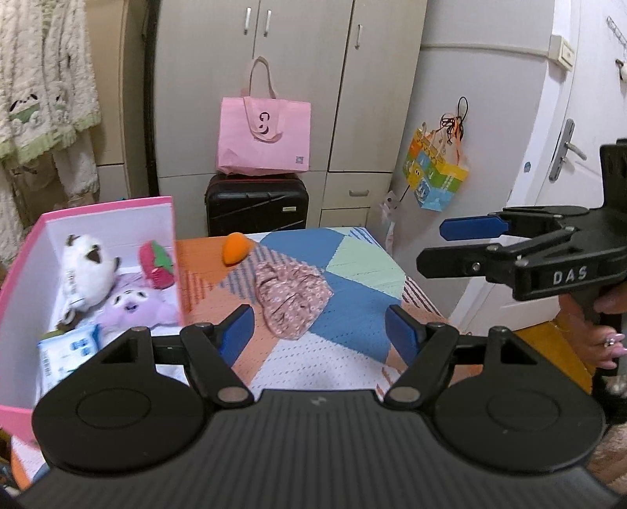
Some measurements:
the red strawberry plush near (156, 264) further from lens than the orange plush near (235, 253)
No.

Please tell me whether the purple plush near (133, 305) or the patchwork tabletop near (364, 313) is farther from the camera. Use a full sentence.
Of the two, the purple plush near (133, 305) and the patchwork tabletop near (364, 313), the farther is the patchwork tabletop.

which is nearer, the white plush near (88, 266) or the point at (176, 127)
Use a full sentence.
In the depth comparison of the white plush near (88, 266) and the point at (176, 127), the closer one is the white plush near (88, 266).

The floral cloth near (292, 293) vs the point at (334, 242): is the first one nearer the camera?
Yes.

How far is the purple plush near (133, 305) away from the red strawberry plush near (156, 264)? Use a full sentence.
The distance separating the purple plush near (133, 305) and the red strawberry plush near (156, 264) is roughly 71 mm.

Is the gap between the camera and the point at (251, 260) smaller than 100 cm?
Yes.

